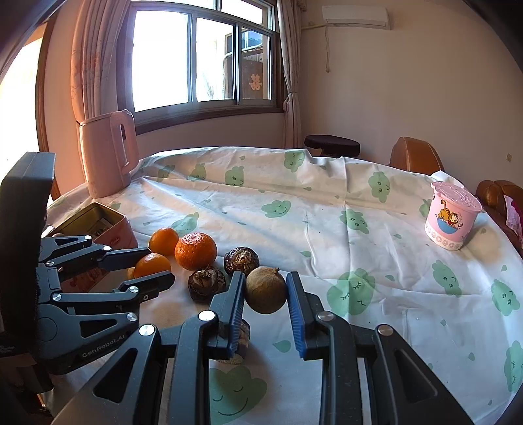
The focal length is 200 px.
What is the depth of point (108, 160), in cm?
37.6
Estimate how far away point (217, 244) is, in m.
0.248
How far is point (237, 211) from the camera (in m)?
0.317
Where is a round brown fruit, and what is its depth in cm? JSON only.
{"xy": [265, 288], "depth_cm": 10.5}
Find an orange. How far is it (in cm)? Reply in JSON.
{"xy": [195, 251], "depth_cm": 19.3}
